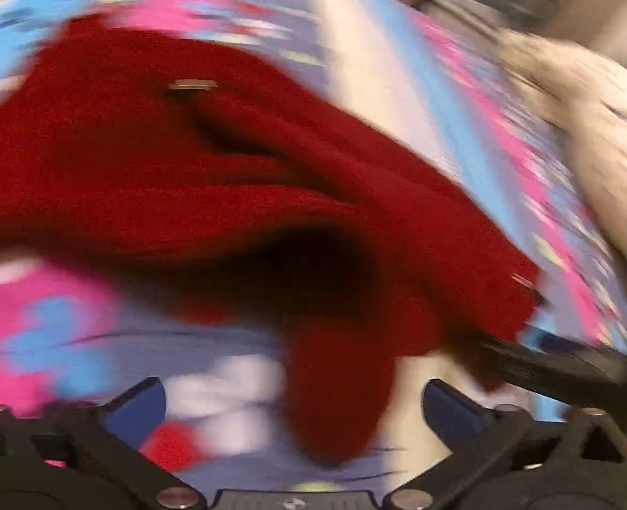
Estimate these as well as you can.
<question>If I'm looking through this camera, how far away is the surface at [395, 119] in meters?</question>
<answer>0.565</answer>
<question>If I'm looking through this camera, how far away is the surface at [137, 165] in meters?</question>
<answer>0.256</answer>
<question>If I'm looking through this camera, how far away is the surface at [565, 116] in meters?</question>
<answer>1.066</answer>
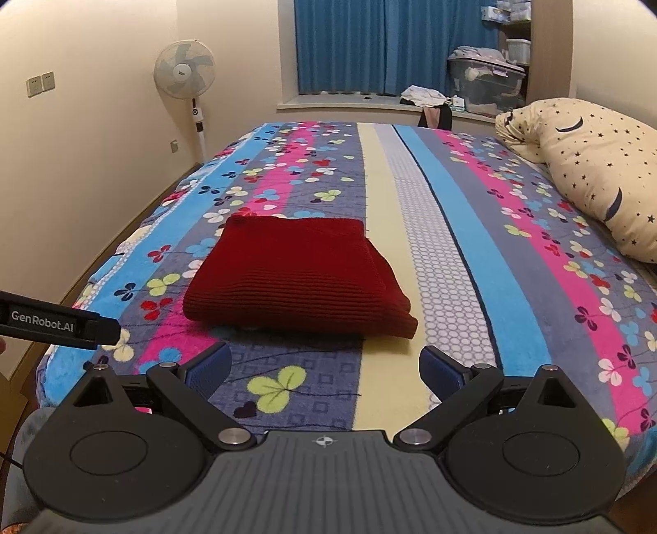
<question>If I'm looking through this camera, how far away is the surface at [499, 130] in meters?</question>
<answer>1.366</answer>
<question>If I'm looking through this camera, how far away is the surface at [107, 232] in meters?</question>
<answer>1.393</answer>
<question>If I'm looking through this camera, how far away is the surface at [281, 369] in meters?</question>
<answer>0.397</answer>
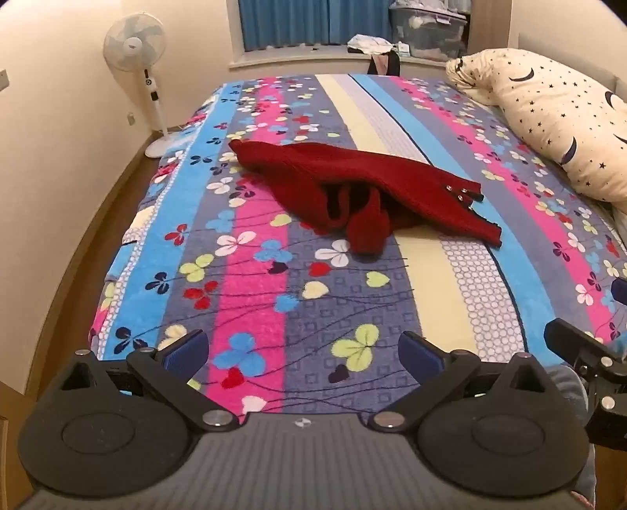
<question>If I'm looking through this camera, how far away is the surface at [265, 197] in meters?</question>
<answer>0.658</answer>
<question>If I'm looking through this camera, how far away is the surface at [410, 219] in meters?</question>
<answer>0.559</answer>
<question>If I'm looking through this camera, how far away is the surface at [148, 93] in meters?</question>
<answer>1.653</answer>
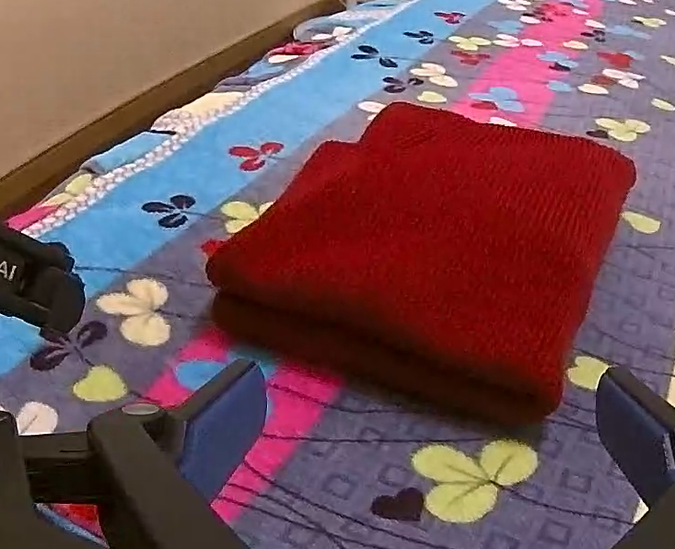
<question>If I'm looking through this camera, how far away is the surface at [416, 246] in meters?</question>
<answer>0.478</answer>
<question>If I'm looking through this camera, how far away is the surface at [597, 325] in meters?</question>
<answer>0.515</answer>
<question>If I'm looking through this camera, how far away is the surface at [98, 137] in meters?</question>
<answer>1.722</answer>
